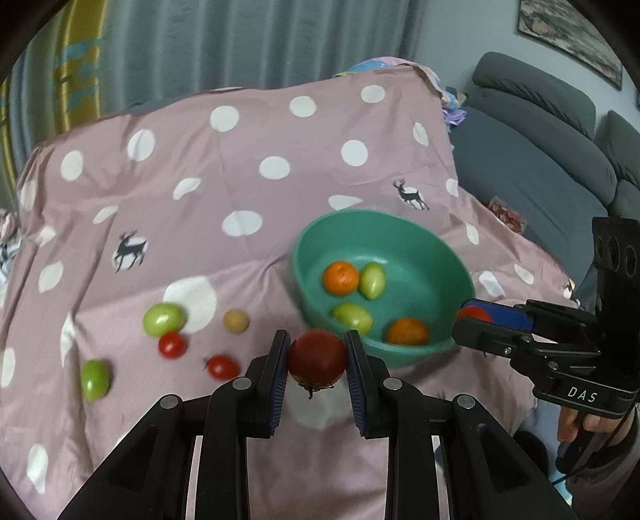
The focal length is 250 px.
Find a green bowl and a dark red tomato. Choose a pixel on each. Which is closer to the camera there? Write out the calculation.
Green bowl: pixel (430, 282), depth ≈ 31.8 cm
Dark red tomato: pixel (316, 360), depth ≈ 10.0 cm
Depths: 10.0 < 31.8
Closer to the camera: dark red tomato
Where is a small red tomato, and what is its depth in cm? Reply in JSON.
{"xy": [172, 345], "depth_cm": 21.1}
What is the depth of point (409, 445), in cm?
5.1
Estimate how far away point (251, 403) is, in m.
0.072
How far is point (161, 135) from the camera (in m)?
0.399
